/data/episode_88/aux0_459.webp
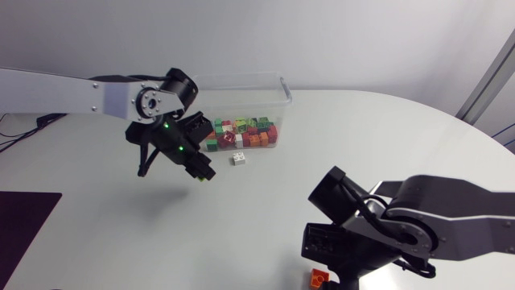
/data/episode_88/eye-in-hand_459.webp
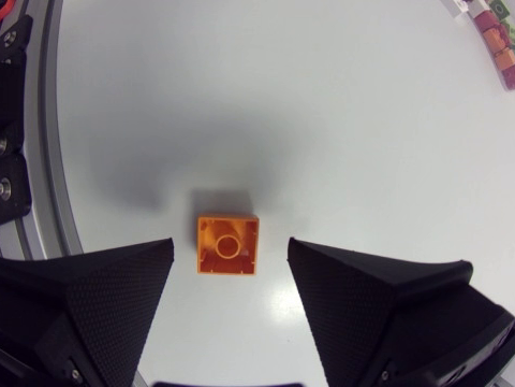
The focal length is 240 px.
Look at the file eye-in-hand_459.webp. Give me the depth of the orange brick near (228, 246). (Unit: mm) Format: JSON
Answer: {"answer_mm": 127}
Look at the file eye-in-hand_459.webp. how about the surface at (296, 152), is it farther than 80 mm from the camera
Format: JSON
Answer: {"answer": true}
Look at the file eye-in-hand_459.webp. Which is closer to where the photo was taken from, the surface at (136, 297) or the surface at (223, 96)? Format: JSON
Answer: {"answer": "surface at (136, 297)"}
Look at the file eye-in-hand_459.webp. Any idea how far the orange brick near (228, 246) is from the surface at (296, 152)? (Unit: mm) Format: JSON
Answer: {"answer_mm": 70}
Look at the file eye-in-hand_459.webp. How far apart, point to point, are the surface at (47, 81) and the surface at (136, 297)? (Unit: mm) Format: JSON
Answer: {"answer_mm": 176}
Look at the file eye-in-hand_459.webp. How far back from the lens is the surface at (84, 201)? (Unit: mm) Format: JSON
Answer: {"answer_mm": 136}
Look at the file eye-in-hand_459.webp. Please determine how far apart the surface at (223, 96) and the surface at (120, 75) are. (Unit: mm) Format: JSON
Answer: {"answer_mm": 76}
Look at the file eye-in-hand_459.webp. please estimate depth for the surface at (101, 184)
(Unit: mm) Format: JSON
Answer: {"answer_mm": 137}
